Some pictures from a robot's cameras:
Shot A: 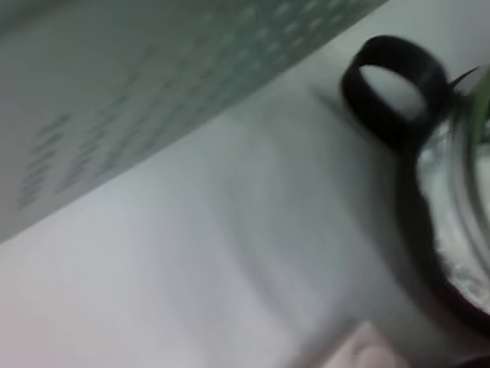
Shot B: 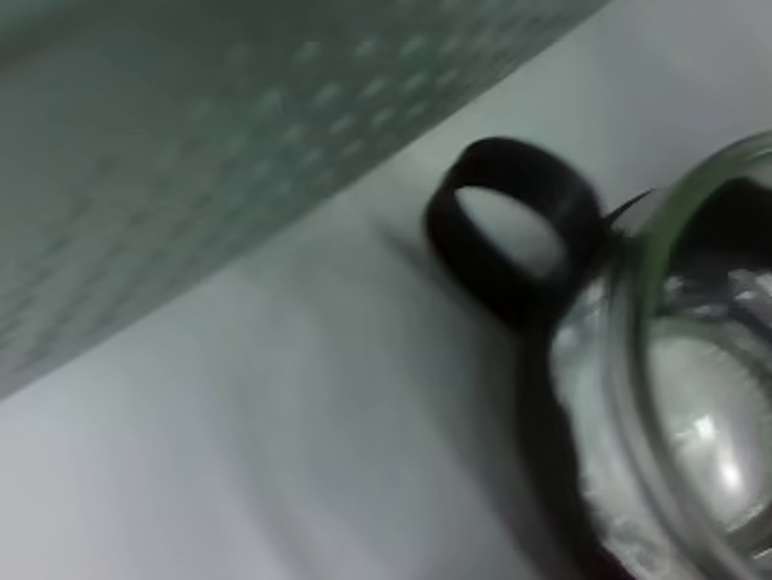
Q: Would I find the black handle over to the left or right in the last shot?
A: right
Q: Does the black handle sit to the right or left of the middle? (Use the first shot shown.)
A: right
